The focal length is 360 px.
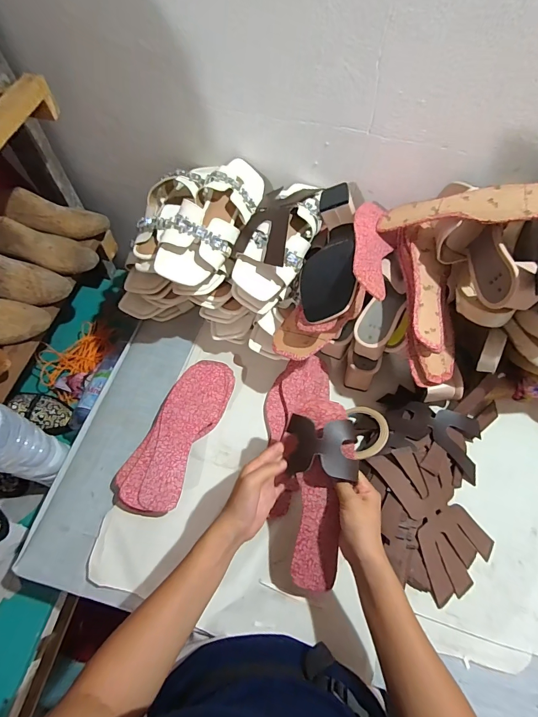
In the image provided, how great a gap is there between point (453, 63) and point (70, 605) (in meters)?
1.03

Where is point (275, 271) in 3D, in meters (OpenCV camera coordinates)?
(0.010, -0.126, 0.538)

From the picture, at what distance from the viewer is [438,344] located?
1.611 feet

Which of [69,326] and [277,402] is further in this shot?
[69,326]

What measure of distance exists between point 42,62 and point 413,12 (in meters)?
0.57

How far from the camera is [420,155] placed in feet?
1.85

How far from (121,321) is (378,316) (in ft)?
1.90

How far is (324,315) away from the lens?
50.6 centimetres

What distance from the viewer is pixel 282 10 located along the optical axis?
18.64 inches

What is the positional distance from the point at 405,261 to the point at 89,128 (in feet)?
2.01

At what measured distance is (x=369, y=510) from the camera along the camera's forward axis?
0.41 metres

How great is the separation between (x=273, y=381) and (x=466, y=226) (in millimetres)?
394

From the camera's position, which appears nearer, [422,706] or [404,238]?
[422,706]

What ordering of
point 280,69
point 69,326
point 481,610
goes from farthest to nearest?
point 69,326
point 280,69
point 481,610

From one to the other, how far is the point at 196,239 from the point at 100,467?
0.39 metres

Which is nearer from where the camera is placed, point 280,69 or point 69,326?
point 280,69

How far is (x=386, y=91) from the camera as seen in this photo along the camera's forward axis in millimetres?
511

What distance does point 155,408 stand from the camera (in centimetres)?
63.1

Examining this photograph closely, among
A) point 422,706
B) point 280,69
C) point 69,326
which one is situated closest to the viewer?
point 422,706

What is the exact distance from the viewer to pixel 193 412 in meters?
0.58

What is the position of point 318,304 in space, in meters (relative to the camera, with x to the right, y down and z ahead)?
(0.070, -0.074, 0.512)

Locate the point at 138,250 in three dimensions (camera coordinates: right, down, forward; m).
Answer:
(-0.205, -0.168, 0.583)

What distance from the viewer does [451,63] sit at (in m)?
0.47
